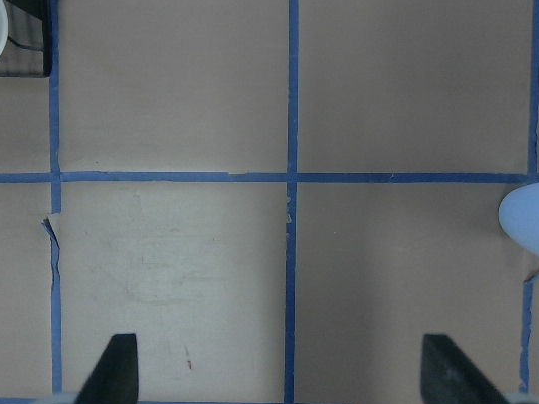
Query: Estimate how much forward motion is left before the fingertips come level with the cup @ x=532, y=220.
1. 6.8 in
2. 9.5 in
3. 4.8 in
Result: 2
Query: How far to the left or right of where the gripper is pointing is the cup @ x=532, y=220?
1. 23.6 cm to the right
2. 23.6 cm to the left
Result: 1
